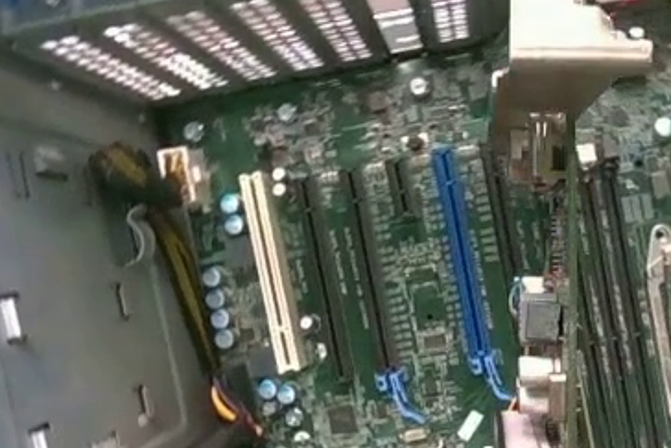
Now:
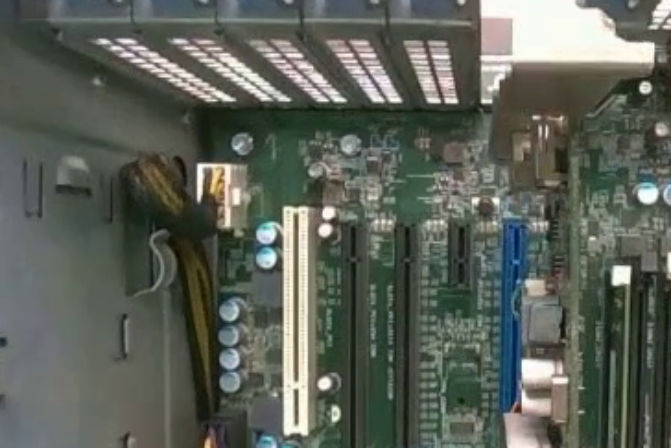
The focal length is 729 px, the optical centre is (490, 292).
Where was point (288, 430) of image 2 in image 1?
[282, 369]
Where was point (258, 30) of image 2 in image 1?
[173, 6]
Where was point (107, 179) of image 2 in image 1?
[80, 168]
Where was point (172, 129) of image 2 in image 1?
[130, 126]
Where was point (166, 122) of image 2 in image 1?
[124, 120]
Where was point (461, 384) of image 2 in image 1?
[426, 302]
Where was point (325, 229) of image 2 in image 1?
[279, 189]
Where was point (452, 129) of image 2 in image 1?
[373, 82]
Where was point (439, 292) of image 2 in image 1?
[390, 225]
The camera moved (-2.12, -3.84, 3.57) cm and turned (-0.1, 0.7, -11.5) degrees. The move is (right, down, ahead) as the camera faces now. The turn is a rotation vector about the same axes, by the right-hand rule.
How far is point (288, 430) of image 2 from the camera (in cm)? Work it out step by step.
Same point in image 1: (282, 369)
Lens distortion: small
Corrected for the turn = (282, 369) rotated by (0.1, -0.7, 11.5) degrees = (261, 324)
Disparity in y = 324 − 430 = -106 px
Pixels from centre = 324 − 292 = 32 px
Depth = (focal length × move down − pixels from centre × move ahead) / disparity = (729 × (-3.84) − 32 × 3.57) / (-106) = (-2799.36 − 114.24) / (-106) = -2913.6 / (-106) = 27.5 cm
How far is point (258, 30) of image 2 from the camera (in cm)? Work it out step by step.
Same point in image 1: (173, 6)
Lens distortion: small
Corrected for the turn = (173, 6) rotated by (0.1, -0.7, 11.5) degrees = (226, -56)
Disparity in y = -56 − 30 = -86 px
Pixels from centre = -56 − 292 = -348 px
Depth = (focal length × move down − pixels from centre × move ahead) / disparity = (729 × (-3.84) − (-348) × 3.57) / (-86) = (-2799.36 − (-1242.36)) / (-86) = -1557 / (-86) = 18.1 cm
